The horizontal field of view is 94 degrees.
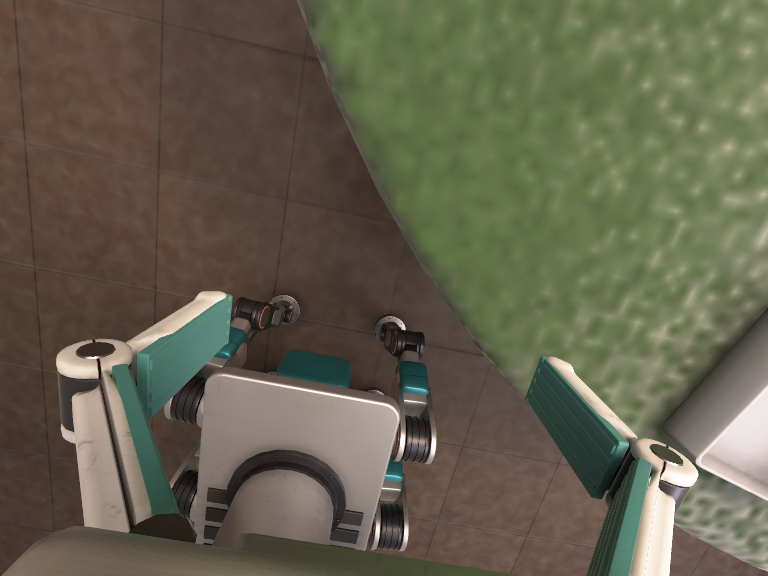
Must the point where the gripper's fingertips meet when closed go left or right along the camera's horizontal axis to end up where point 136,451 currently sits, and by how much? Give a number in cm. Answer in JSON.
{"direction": "left", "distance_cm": 5.2}

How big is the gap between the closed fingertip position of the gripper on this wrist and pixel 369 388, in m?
1.039

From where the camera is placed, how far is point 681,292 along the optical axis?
0.261 metres

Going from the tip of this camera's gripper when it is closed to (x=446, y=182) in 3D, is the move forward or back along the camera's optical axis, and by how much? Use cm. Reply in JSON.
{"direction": "forward", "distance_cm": 6.9}

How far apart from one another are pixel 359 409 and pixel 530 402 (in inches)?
16.43

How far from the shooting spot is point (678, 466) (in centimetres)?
10.8

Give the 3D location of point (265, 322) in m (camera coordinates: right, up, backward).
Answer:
(-0.271, -0.079, -0.823)

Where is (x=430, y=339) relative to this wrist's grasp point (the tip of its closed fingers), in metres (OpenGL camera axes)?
(0.145, -0.133, -0.956)

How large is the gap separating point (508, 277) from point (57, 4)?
1261 mm

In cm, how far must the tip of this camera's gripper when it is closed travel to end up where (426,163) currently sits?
13.0

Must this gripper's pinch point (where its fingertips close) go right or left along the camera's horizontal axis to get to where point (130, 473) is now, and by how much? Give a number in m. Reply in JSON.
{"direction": "left", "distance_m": 0.050}

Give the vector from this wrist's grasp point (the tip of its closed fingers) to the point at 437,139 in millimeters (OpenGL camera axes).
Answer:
(34, 123, -61)

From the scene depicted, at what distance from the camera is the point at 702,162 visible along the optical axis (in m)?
0.235

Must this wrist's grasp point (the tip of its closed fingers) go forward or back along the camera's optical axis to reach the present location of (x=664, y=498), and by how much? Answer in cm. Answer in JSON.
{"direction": "back", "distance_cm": 6.6}

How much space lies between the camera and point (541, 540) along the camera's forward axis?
137.4 centimetres

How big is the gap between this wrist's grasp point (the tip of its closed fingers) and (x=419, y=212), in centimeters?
11.2

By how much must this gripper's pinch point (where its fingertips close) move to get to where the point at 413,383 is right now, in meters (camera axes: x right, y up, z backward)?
(0.058, -0.161, -0.545)

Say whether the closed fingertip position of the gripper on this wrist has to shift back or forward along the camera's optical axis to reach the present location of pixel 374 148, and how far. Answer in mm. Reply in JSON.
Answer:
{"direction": "forward", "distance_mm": 65}

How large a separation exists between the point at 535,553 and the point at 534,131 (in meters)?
1.692

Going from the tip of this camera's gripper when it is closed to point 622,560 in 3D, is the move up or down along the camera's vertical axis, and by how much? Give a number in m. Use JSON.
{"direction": "down", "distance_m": 0.028}
